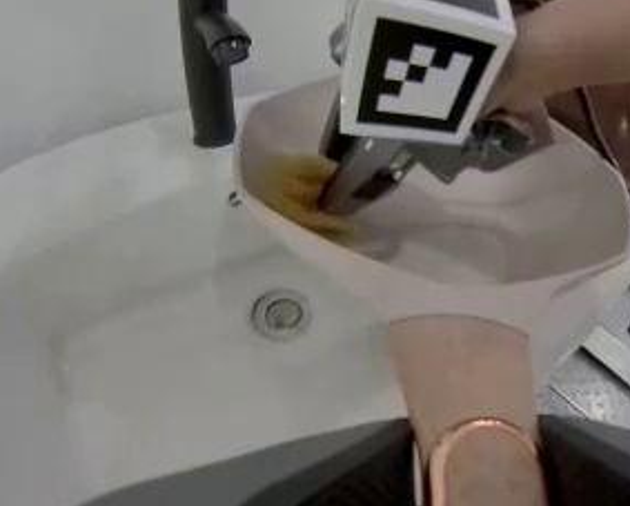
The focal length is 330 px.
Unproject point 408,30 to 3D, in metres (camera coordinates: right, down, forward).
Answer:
(0.029, -0.085, 0.112)

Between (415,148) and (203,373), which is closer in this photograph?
(415,148)

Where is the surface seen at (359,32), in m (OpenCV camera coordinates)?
(0.011, -0.083, 0.117)

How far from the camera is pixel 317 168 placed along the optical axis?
262 mm

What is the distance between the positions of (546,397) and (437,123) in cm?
79.5

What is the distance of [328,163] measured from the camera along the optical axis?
10.41 inches

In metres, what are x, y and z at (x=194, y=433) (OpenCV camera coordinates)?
(-0.108, 0.144, 0.277)

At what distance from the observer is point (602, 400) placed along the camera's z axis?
0.58 m

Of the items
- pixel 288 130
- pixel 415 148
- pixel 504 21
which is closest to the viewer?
pixel 504 21

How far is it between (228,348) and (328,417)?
114mm

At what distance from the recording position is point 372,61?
0.12 m

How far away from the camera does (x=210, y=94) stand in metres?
0.30

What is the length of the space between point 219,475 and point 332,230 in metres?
0.23

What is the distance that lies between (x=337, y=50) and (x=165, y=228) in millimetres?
222

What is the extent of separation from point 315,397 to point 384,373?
6.5cm

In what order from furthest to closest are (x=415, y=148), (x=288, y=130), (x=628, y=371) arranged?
(x=628, y=371) → (x=288, y=130) → (x=415, y=148)

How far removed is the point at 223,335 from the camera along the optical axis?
1.105 feet

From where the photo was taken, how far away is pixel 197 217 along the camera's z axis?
33.4 centimetres

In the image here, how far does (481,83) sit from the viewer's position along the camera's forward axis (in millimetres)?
126

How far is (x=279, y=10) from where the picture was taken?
1.196 feet

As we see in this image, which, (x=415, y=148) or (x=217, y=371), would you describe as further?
(x=217, y=371)

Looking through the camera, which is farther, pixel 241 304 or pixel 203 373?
pixel 241 304

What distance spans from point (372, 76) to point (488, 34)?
5.0 centimetres
